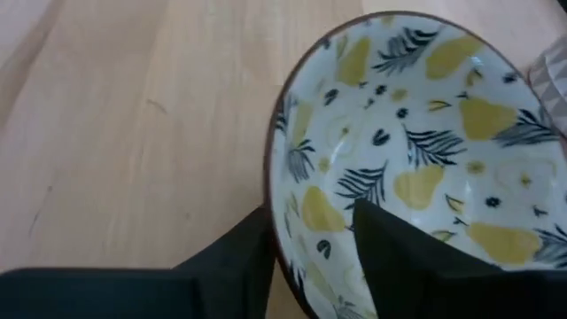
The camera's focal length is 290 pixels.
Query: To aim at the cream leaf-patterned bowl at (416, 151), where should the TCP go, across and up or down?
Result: right by 5.3 cm, up by 1.2 cm
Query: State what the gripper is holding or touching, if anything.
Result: The gripper appears to be holding a patterned bowl by its rim.
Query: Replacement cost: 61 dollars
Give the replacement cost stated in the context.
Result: The replacement cost is 61 dollars.
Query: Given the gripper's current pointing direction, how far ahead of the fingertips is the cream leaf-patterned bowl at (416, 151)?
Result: 3.5 cm
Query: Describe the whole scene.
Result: A white bowl decorated with yellow pears and dark leaves is tilted above or against a light wooden surface. Black gripper fingers reach in from the bottom, on either side of the bowl's rim. Part of a pale, textured object shows at the right edge.
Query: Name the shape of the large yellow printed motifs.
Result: They are shaped like pears.
